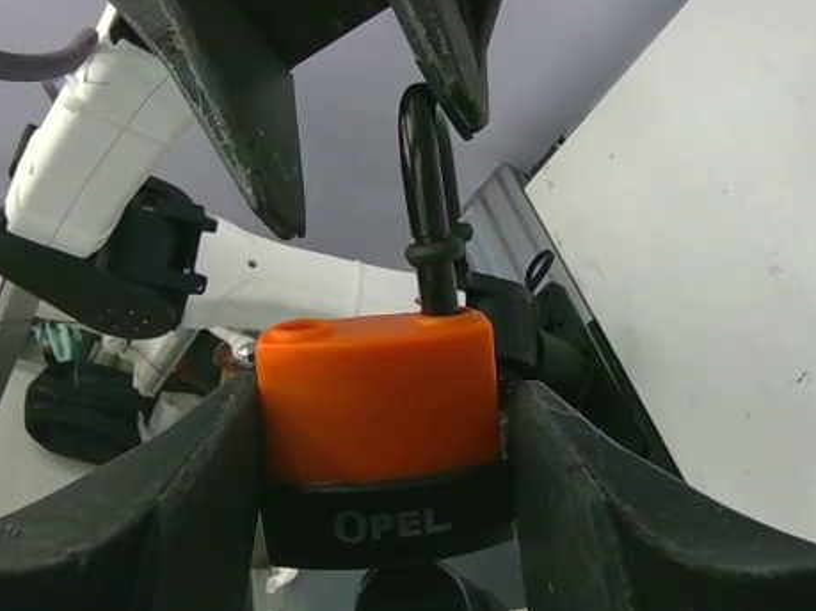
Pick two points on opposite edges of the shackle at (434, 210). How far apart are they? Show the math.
Real span ≈ 4.2 cm
Edges: (426, 85), (441, 315)
Span in the image = √((441 − 426)² + (315 − 85)²) = 230 px
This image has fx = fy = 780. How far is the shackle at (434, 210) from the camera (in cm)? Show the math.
Distance from the camera = focal length × real span / span in the image = 780 × 4.2 / 230 = 14.2 cm
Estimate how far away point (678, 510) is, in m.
0.081
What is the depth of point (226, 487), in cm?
10.6
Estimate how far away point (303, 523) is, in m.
0.131
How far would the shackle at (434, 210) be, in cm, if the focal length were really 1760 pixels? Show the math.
Distance from the camera = focal length × real span / span in the image = 1760 × 4.2 / 230 = 32.1 cm
